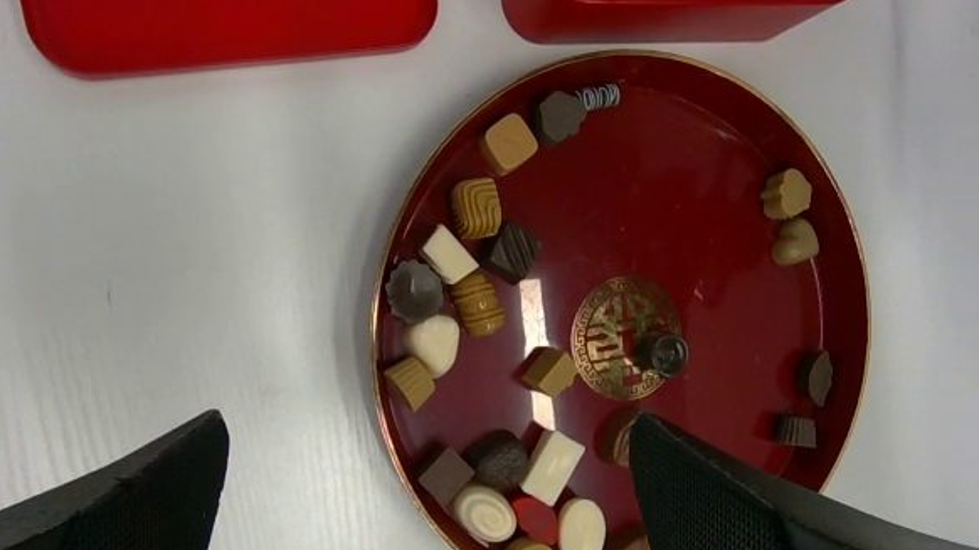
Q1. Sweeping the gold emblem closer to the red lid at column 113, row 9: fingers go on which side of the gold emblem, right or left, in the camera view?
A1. Right.

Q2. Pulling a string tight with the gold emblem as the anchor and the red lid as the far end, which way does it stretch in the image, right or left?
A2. Left.

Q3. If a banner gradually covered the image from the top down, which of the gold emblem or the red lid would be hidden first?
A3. The red lid.

